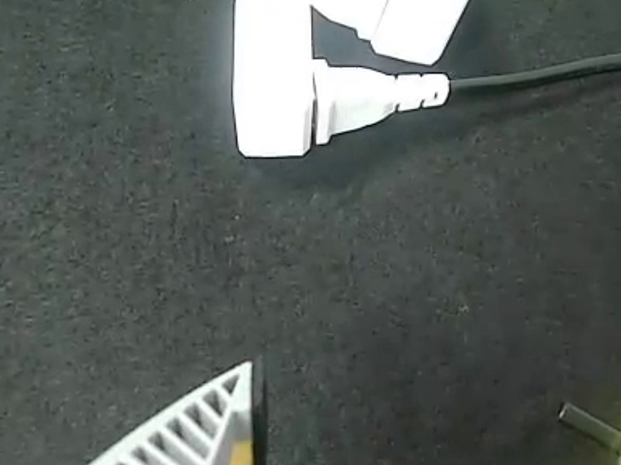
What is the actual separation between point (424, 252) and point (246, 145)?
5.9cm

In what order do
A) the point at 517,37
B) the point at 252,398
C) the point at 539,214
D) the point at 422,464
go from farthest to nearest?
the point at 517,37 > the point at 539,214 > the point at 422,464 > the point at 252,398

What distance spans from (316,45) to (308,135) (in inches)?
1.29

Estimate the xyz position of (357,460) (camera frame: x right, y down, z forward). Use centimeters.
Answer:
(1.2, 5.7, 18.1)

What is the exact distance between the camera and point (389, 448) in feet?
0.598

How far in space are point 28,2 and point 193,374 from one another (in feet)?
0.443

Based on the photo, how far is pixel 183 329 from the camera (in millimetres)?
194

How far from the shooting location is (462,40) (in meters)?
0.232

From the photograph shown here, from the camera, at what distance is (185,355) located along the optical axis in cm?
19.1

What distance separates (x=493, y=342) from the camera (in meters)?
0.193

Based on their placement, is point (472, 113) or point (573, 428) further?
point (472, 113)

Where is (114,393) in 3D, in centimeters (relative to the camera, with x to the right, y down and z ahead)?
(-5.1, 4.2, 18.7)

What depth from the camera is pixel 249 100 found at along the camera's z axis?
19.6 centimetres

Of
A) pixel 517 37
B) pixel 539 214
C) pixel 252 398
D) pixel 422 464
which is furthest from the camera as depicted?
pixel 517 37

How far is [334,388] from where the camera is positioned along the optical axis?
0.617ft

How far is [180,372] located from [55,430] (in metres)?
0.034

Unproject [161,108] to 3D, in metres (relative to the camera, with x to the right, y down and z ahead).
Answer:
(-0.045, -0.037, 0.222)

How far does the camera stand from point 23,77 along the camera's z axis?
22.6 centimetres

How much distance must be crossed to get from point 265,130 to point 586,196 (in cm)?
9.3

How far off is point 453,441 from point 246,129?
0.327 feet

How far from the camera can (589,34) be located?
0.763ft

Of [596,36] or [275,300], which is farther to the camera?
[596,36]
